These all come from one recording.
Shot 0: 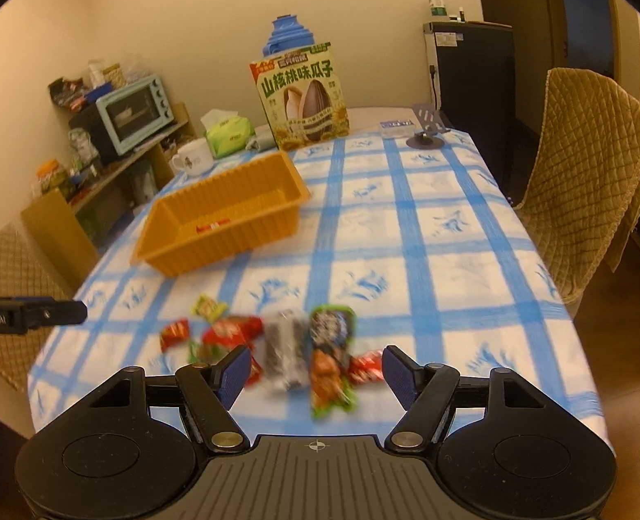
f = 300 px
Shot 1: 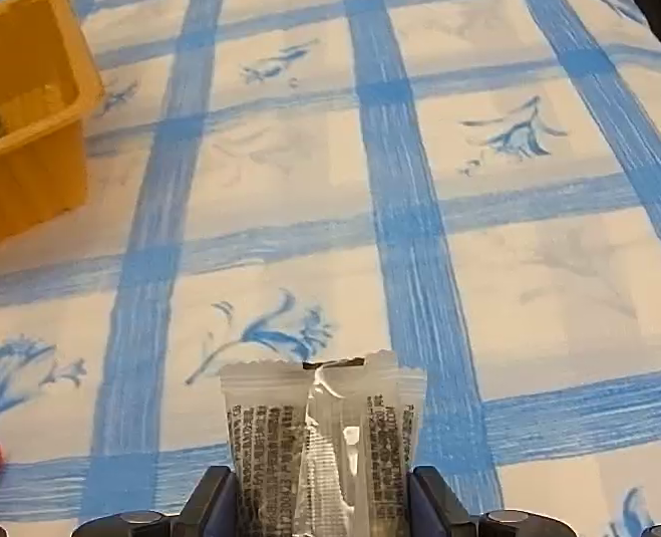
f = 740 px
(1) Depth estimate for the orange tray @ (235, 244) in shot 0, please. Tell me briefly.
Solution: Looks like 426 millimeters.
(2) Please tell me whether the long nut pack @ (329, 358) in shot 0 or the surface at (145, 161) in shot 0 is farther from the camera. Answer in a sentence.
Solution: The surface at (145, 161) in shot 0 is further.
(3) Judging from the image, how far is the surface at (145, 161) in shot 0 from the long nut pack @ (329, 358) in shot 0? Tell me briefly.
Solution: Roughly 1416 millimeters.
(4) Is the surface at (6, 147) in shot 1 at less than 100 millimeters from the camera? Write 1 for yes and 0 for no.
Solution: 0
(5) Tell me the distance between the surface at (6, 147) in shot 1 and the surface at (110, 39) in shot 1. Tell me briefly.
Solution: Straight line: 242 millimeters.
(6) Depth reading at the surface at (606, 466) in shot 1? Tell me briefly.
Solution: 229 millimeters, roughly.
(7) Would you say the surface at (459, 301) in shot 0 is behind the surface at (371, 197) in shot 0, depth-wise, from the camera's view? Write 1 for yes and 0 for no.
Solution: 0
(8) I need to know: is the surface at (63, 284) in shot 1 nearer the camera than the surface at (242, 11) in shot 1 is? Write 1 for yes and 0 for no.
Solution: 1
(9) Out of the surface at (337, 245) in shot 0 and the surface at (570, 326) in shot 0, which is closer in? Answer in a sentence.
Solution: It looks like the surface at (570, 326) in shot 0 is nearer.
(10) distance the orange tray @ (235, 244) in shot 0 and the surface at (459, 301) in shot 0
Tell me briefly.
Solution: roughly 303 millimeters
